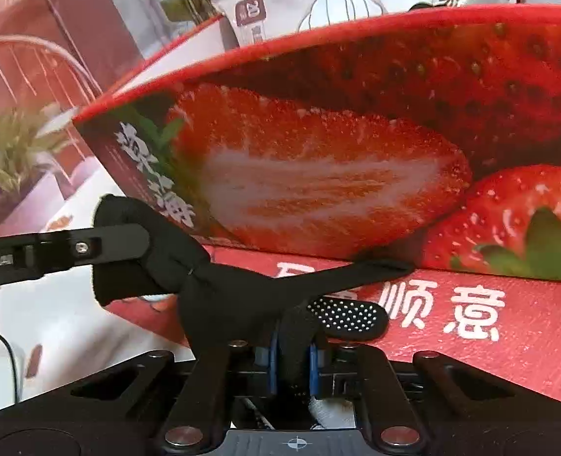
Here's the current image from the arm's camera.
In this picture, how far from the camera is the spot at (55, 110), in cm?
About 45.6 centimetres

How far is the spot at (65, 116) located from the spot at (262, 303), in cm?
About 48.8 centimetres

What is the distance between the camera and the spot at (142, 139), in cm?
About 19.9 centimetres

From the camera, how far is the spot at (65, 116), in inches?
About 18.6 inches

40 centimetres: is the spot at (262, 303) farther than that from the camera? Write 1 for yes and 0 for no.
0

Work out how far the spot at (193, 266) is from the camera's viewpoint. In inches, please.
About 7.6 inches

